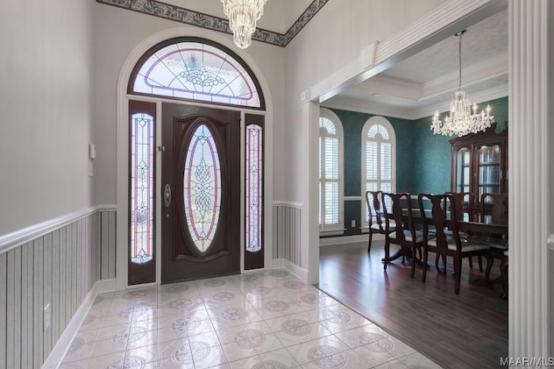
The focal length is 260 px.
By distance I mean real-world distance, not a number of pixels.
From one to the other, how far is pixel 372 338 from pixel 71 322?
7.55ft

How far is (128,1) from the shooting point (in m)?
2.99

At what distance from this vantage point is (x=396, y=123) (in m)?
5.98

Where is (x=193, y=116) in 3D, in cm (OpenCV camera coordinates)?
(-102, -83, 321)

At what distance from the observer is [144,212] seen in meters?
3.03

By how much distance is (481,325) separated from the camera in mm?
2168

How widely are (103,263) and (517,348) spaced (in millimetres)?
3454

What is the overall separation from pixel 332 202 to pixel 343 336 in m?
3.42

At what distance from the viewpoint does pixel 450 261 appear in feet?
13.4

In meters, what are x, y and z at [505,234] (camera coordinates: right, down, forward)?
(2.43, 0.53, 2.82)

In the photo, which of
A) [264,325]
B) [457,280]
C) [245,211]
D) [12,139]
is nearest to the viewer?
[12,139]

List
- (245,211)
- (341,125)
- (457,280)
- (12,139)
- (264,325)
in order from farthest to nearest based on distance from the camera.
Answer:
(341,125) > (245,211) > (457,280) > (264,325) > (12,139)

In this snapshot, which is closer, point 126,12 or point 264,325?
point 264,325

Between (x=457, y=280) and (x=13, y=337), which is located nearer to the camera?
(x=13, y=337)

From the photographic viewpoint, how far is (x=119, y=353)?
181 cm

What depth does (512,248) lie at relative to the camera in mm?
1398

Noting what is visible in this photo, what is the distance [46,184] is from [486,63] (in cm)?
565

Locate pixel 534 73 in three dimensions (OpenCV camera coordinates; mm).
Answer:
(1256, -544, 1297)

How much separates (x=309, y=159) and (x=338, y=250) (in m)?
2.33

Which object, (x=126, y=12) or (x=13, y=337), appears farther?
(x=126, y=12)

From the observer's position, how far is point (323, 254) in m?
4.52

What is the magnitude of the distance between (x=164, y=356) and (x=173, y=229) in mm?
1559

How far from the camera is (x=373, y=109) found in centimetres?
568
